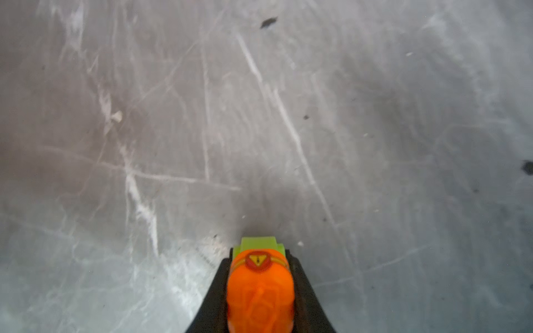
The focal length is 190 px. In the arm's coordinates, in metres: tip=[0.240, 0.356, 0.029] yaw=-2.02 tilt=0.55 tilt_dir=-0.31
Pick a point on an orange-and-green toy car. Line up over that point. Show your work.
Orange-and-green toy car: pixel (259, 288)
Spot straight below the gripper: (258, 267)
Offset right in the picture ~ 0.003 m
Offset up in the picture ~ 0.007 m, ignoring height (the point only appears below the landing spot because of the viewpoint)
Picture right, in the arm's axes = (cos(yaw), sin(yaw)) = (cos(-2.02), sin(-2.02)) = (-0.434, -0.901)
Picture up, in the arm's axes = (-sin(yaw), cos(yaw)) = (0.901, -0.434)
Move = offset right * picture right + offset up * picture up = 0.003 * (-0.434, -0.901) + 0.007 * (0.901, -0.434) = (0.005, -0.006) m
Target = tip + move = (0.240, 0.356) + (0.005, -0.006) = (0.245, 0.350) m
Length of the move = sqrt(0.005**2 + (-0.006)**2) = 0.008 m
Lined up before moving (within 0.02 m)? 0.008 < 0.02, so yes
